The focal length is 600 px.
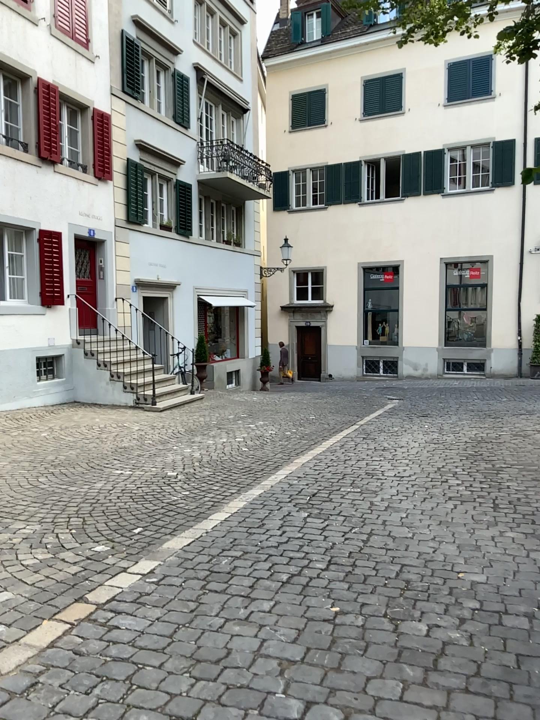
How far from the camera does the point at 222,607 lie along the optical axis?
294cm

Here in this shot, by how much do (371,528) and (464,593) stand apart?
3.53 ft

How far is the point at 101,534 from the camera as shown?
3.99 metres

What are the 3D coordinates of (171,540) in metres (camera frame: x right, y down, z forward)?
(-0.66, 1.20, 3.94)

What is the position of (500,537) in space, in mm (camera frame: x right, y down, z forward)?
(1495, 1168, 3898)

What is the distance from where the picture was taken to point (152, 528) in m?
4.14

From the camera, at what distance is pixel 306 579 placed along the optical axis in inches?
129

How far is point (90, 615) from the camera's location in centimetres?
287

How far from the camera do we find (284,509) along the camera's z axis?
15.0ft

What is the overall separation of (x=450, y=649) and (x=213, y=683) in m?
1.01

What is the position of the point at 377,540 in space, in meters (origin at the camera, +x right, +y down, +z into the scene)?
(0.69, 1.18, 3.89)

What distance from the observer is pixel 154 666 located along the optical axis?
7.91 ft

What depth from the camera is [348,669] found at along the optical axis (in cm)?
238

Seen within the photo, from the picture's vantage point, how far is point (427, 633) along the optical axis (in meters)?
2.68
